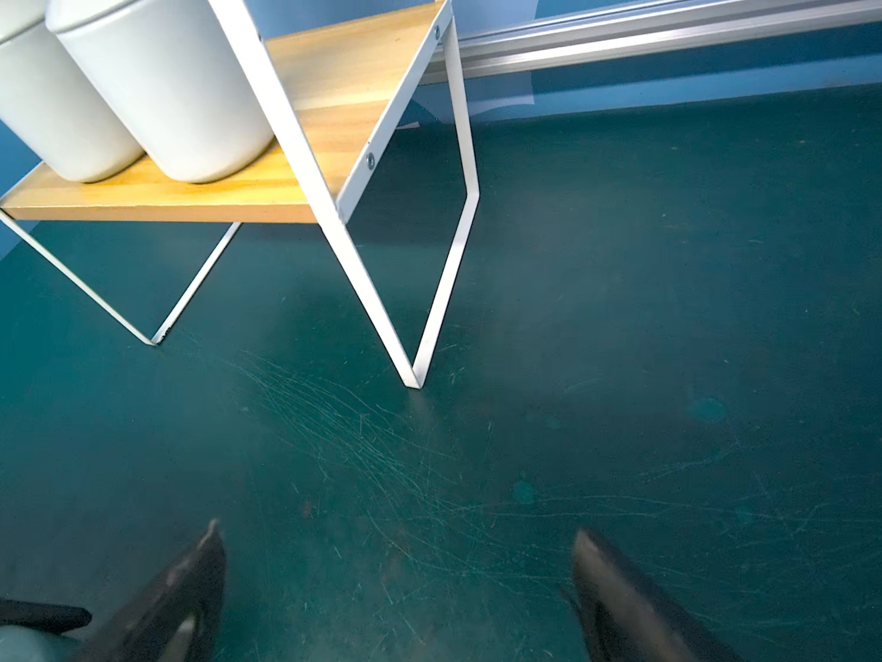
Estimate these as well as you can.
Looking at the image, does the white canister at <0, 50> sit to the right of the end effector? No.
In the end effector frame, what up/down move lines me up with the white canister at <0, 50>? Up 12.0 centimeters.
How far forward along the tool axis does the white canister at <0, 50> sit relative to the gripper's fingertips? 18.7 centimeters.
